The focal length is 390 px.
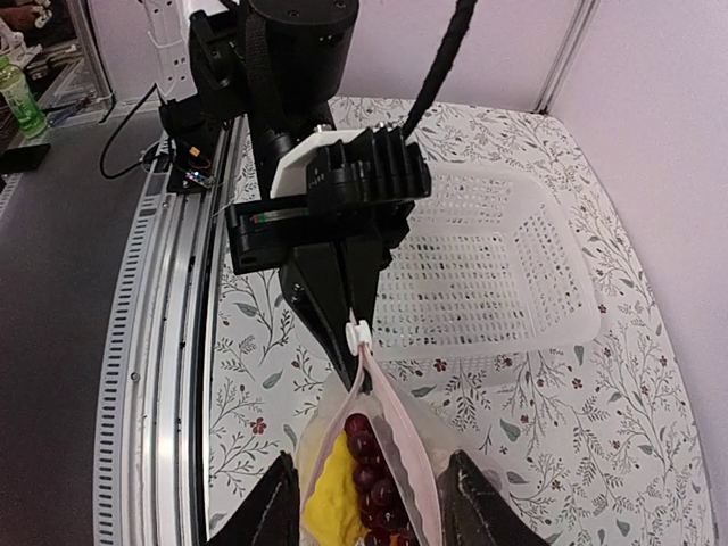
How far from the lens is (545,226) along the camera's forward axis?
0.50 m

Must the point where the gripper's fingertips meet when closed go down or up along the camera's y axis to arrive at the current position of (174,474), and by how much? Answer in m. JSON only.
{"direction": "down", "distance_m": 0.176}

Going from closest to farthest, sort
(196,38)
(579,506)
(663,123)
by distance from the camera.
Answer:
(196,38) < (579,506) < (663,123)

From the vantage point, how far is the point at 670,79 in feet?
1.52

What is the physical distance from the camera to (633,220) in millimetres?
615

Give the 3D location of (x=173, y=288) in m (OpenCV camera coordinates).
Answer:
(-0.258, 0.024, 0.480)

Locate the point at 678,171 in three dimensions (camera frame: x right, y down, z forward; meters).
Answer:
(0.526, -0.166, 0.489)

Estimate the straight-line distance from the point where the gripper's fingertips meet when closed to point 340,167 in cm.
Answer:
9.1

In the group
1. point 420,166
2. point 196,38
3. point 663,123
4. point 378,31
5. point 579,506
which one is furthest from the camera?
point 378,31

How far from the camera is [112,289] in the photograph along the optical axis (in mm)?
467

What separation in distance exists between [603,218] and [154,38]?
2.585 feet

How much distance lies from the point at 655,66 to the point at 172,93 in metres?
0.80

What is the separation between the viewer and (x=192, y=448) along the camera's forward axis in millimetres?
377

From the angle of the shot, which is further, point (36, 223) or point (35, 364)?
point (36, 223)

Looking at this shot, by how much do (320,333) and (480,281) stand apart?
37.4 cm

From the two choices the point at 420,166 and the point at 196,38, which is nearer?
the point at 420,166

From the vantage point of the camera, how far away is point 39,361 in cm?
39.4

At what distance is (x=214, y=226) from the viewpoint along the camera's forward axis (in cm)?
54.1

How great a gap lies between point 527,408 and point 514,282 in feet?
0.61

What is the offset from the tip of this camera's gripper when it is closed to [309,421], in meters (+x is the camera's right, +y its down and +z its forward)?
(-0.064, 0.117, 0.318)

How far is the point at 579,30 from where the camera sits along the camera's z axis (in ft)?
2.13

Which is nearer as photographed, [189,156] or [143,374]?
[143,374]

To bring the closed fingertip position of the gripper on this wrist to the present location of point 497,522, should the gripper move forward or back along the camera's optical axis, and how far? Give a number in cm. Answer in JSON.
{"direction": "back", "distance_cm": 3.4}

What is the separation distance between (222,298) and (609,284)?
0.59 meters

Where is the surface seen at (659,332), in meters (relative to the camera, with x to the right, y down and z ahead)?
(0.492, 0.104, 0.516)

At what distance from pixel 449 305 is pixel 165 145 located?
0.57 m

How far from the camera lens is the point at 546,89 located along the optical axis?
81.2cm
